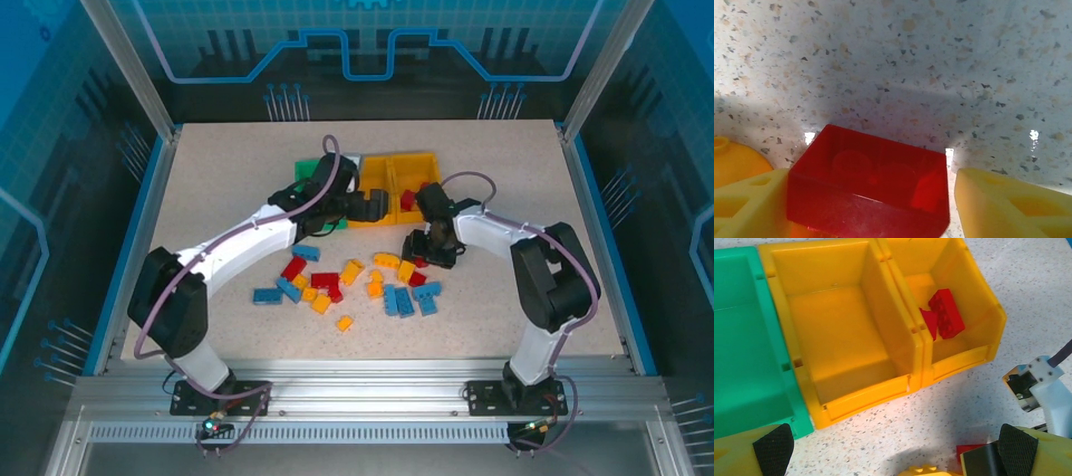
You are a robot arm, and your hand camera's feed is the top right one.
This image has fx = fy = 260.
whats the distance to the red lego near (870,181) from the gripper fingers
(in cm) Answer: 1.2
